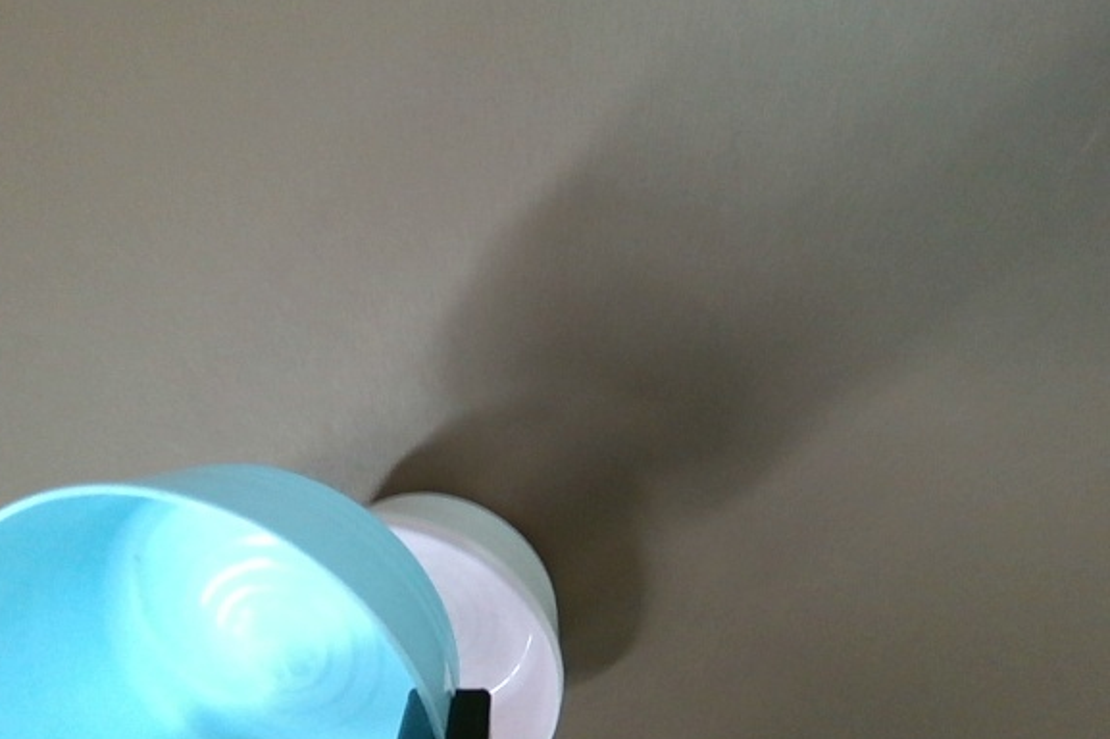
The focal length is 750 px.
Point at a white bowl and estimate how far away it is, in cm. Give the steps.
Pixel: (456, 524)
Opposite edges: (435, 493), (554, 732)
Apparent span = √((554 − 435)² + (732 − 493)²) = 267 px
Physical span ≈ 9.4 cm
Depth = focal length × physical span / apparent span = 750 × 9.4 / 267 = 26.4 cm
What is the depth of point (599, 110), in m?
0.235
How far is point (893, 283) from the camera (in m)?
0.230
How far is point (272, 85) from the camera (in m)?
0.258
